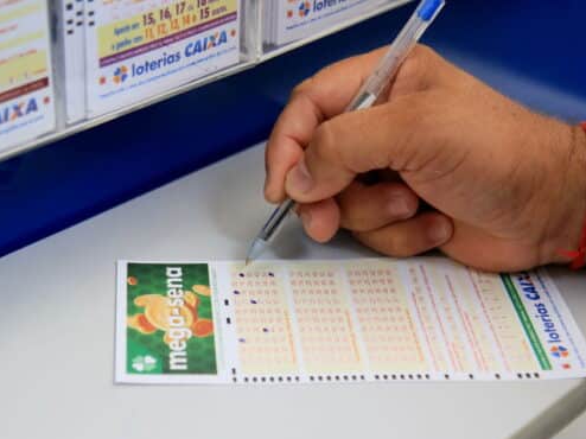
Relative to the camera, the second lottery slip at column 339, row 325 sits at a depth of 60.3 cm.
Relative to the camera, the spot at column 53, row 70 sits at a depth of 55.4 cm.
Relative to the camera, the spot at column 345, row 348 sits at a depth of 59.2 cm.
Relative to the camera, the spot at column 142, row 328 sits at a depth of 59.8 cm.
